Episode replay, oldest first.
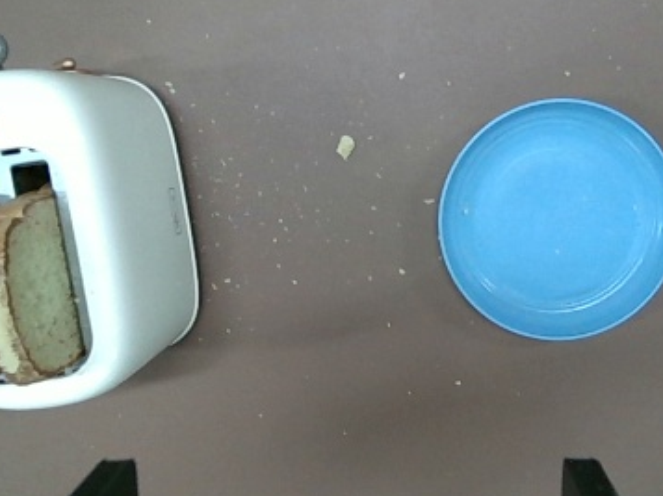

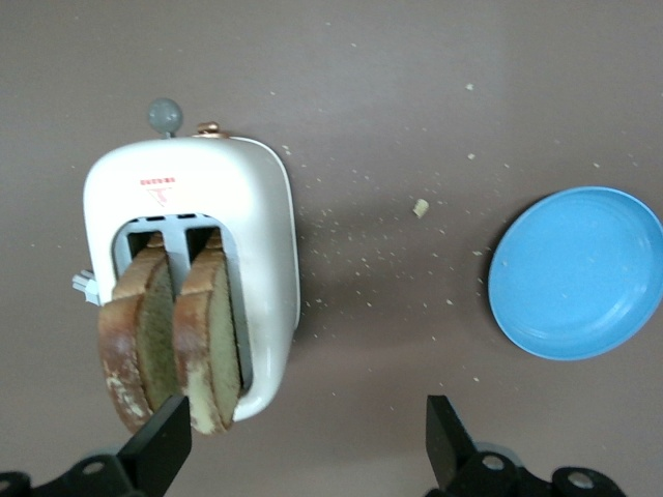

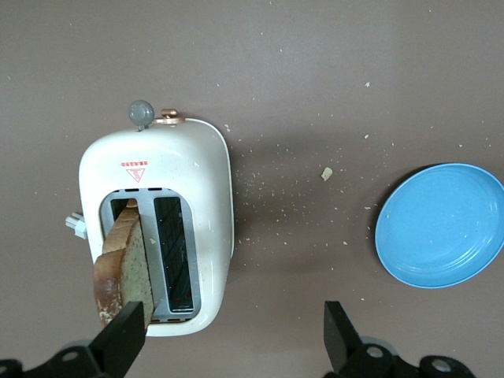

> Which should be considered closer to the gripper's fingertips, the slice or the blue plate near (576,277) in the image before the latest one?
The slice.
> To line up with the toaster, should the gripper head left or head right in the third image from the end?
Left.
